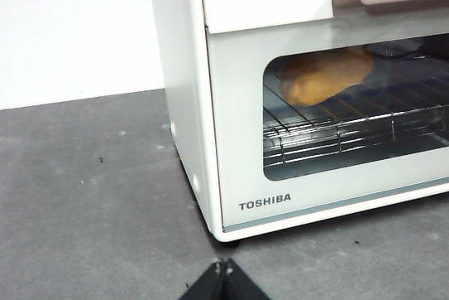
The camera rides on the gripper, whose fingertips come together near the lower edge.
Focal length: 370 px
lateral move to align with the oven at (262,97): 23 mm right.
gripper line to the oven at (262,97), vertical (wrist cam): 46 mm up.
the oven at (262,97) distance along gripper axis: 134 mm.
